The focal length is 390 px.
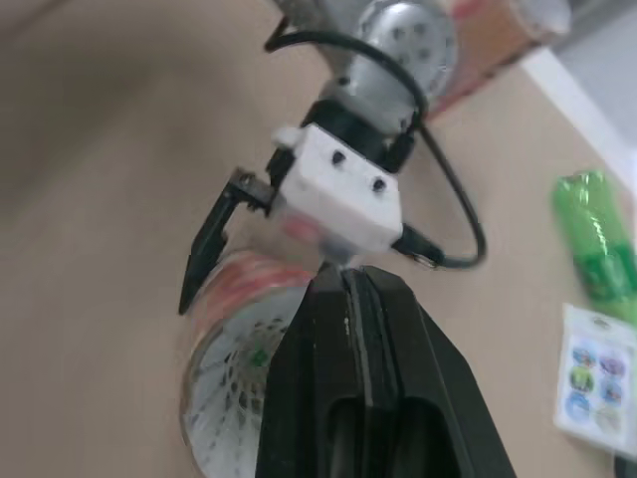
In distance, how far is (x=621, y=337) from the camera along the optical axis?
0.424m

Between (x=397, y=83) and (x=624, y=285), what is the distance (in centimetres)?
41.2

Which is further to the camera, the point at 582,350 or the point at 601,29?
the point at 601,29

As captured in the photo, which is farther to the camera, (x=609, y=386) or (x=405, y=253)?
(x=609, y=386)

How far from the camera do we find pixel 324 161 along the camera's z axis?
152mm

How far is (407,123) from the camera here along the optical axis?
199mm

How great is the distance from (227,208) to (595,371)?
43.3cm

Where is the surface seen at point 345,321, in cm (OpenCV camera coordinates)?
(0.5, 1.4, 6.8)

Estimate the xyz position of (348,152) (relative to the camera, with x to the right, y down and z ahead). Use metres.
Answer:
(0.012, -0.036, 0.162)

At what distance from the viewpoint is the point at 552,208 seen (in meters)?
0.473

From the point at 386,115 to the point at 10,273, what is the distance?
0.676ft

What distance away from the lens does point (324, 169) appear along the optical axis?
0.490ft

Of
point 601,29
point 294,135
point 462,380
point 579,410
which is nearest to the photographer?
point 462,380

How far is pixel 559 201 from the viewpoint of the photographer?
1.539 ft

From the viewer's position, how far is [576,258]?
464 mm

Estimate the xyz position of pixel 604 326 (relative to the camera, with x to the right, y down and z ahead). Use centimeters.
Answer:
(32.1, 9.7, 42.8)

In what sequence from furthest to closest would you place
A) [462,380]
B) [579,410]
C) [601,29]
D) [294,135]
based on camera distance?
[601,29] → [579,410] → [294,135] → [462,380]

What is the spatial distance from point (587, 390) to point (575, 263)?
0.151 m

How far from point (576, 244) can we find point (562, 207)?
0.155ft

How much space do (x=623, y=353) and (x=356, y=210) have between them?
43.9cm

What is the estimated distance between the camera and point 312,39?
0.591ft

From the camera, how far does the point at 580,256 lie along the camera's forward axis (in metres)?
0.459

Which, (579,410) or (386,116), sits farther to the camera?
(579,410)
